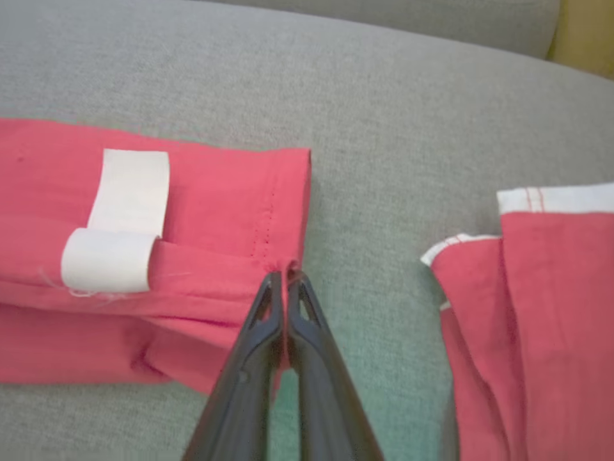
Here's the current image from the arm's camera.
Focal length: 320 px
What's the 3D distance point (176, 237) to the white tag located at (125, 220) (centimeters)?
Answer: 2.1 centimeters
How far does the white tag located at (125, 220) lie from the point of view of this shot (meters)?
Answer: 0.110 meters
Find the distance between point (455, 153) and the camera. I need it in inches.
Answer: 7.5 inches
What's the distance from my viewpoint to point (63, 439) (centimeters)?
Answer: 11.0 centimeters
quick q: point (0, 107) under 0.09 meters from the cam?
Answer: no
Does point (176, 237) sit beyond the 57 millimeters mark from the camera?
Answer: yes
